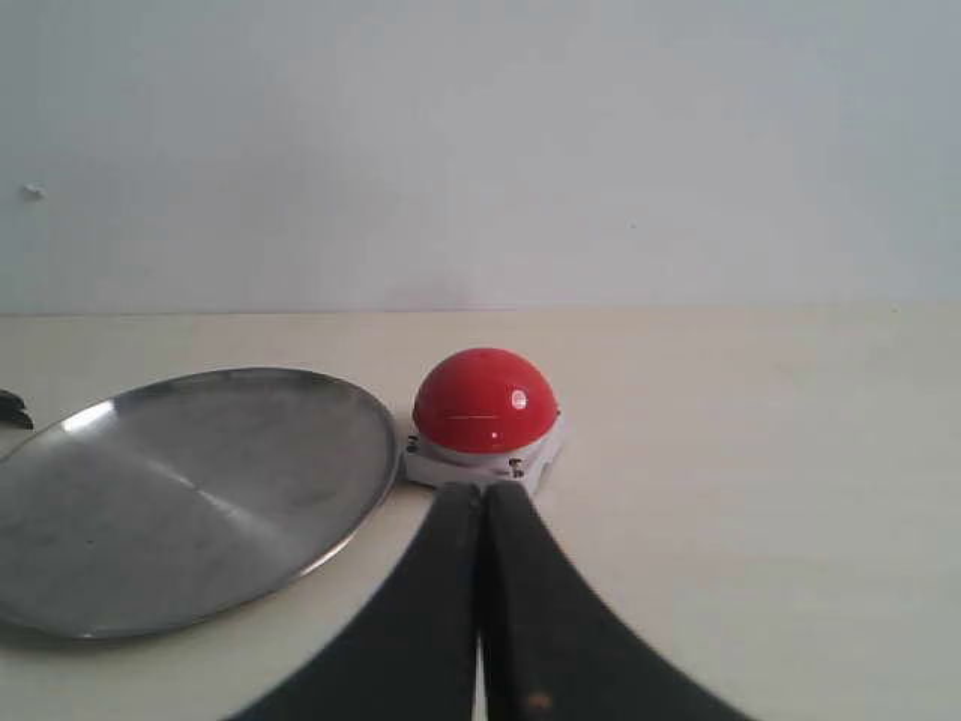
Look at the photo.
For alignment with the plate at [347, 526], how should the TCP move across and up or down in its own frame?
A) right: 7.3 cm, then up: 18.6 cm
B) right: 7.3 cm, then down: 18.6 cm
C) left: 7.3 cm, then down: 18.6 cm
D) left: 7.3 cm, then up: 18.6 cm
C
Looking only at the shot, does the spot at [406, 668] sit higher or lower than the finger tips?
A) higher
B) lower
B
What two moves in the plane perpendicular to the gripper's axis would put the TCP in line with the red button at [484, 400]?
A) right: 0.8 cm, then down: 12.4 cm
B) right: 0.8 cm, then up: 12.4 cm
A
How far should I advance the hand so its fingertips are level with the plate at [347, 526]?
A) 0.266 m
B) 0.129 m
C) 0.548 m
A
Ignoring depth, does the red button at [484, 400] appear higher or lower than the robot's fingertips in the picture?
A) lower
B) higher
B
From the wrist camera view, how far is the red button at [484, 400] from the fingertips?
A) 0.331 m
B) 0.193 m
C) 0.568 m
A
